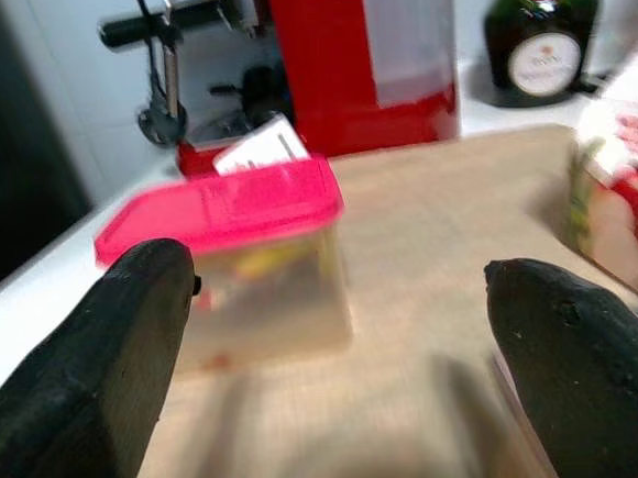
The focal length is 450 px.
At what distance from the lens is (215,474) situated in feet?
0.472

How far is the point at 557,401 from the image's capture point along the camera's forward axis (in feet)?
0.253

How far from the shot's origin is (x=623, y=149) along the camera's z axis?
18.4 cm

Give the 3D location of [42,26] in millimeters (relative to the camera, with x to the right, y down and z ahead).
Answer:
(-366, -281, 569)

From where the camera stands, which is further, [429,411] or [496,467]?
[429,411]

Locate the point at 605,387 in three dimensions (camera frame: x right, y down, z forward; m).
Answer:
(0.041, 0.021, 0.065)

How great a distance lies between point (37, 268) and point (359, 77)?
0.283m

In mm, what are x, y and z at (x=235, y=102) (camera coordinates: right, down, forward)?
(-104, -170, 547)

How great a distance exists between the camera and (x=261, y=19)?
40.6 cm

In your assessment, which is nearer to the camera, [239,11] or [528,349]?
[528,349]

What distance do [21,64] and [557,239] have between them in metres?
0.620

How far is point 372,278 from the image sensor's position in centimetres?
22.6

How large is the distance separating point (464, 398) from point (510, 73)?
15.16 inches

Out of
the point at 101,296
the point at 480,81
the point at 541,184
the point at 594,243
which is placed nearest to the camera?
the point at 101,296

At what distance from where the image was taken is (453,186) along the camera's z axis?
30.8 centimetres

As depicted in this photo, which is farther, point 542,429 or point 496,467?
point 496,467

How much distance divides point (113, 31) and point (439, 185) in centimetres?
35.0

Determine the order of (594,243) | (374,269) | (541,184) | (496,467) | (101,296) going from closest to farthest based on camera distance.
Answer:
(101,296) → (496,467) → (594,243) → (374,269) → (541,184)

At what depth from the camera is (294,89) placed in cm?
35.3

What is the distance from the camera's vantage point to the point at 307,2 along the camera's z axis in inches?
12.73

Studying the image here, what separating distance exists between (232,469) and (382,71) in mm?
294

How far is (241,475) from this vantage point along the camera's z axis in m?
0.142

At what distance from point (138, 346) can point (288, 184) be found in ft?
0.409
